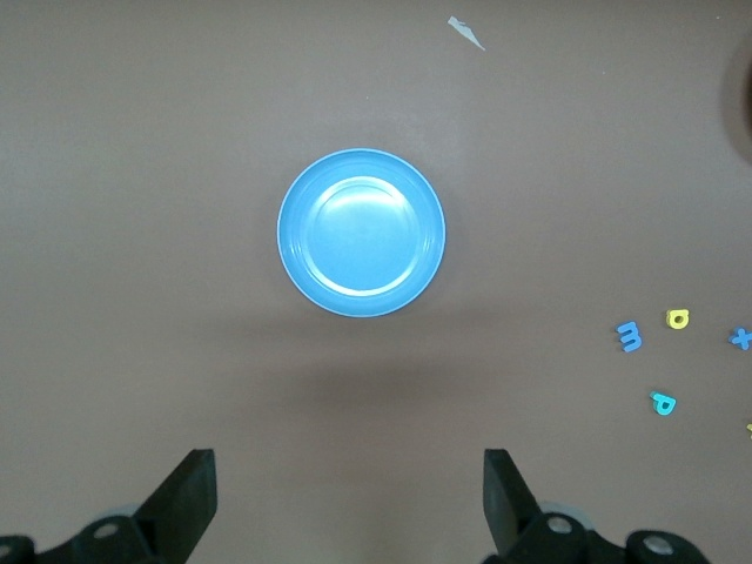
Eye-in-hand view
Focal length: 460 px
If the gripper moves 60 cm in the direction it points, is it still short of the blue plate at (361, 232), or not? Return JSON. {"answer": false}
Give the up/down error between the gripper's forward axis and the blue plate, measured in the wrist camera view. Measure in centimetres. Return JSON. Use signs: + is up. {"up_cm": 9.4}
